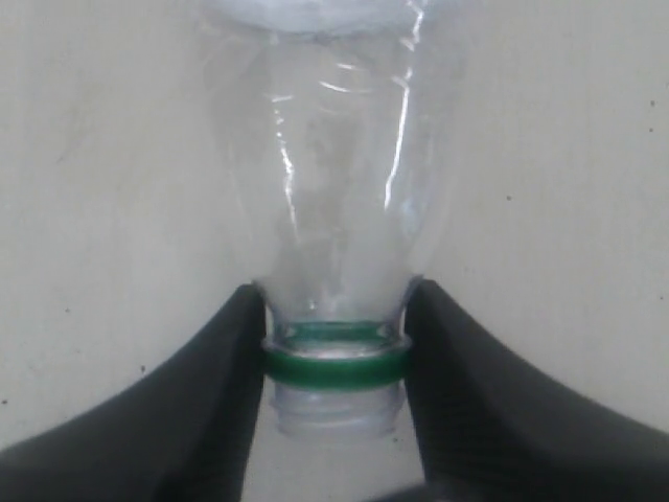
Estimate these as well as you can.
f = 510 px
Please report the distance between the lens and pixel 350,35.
142 millimeters, roughly.
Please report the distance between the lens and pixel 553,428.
65 millimeters, roughly.
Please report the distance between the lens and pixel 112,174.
145 millimeters, roughly.
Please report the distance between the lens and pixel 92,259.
143 millimeters, roughly.
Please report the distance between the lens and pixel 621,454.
58 millimeters, roughly.
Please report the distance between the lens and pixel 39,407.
139 millimeters, roughly.
